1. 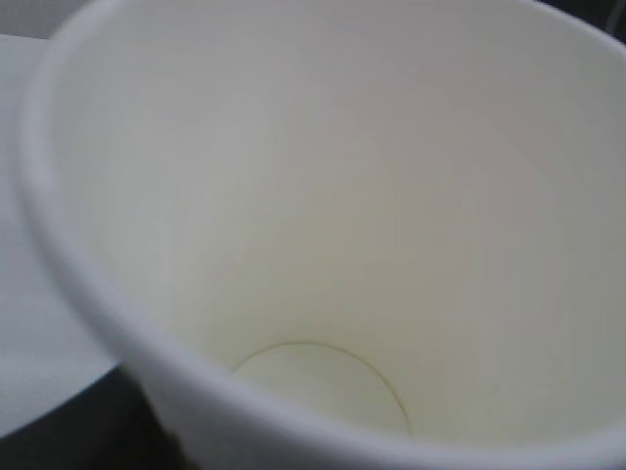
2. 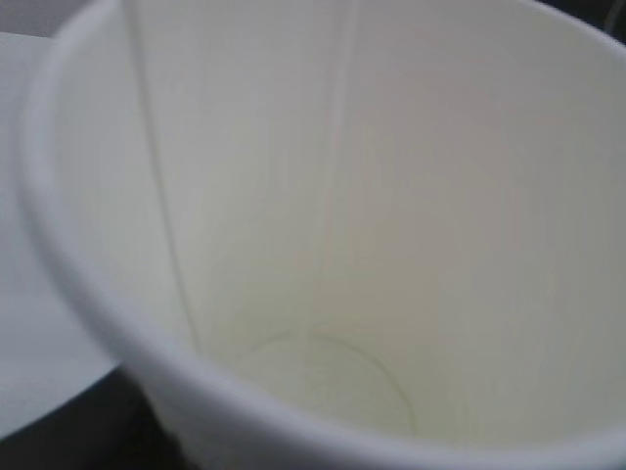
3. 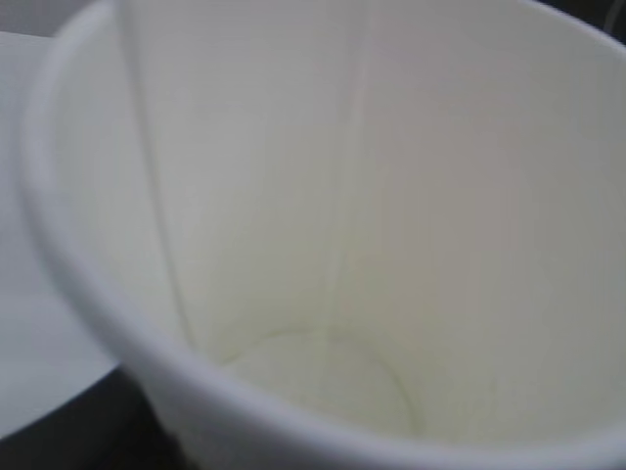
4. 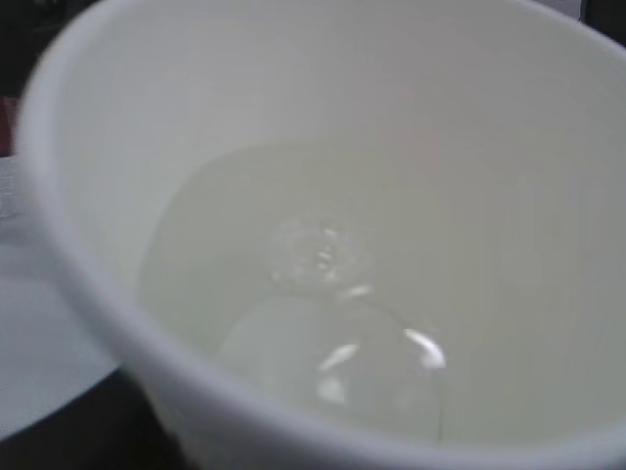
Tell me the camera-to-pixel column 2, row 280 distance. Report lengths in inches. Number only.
8.1

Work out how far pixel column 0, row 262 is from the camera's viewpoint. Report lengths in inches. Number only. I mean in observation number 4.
8.4

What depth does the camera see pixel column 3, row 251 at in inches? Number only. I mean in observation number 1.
10.1

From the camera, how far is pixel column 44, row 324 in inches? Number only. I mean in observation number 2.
8.9

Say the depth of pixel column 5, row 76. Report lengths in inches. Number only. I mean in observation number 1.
15.9

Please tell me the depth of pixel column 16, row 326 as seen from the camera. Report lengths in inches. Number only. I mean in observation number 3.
7.6

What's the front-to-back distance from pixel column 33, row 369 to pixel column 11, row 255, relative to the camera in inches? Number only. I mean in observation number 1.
1.9

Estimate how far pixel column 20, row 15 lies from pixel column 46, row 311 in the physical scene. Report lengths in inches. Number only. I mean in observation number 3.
13.1

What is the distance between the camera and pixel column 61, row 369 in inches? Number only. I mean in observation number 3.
7.2

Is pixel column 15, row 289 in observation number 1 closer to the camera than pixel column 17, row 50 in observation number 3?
Yes

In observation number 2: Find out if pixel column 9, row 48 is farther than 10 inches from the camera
Yes

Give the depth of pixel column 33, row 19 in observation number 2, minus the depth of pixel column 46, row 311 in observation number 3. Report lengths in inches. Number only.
10.1

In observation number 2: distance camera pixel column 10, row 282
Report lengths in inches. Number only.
9.5

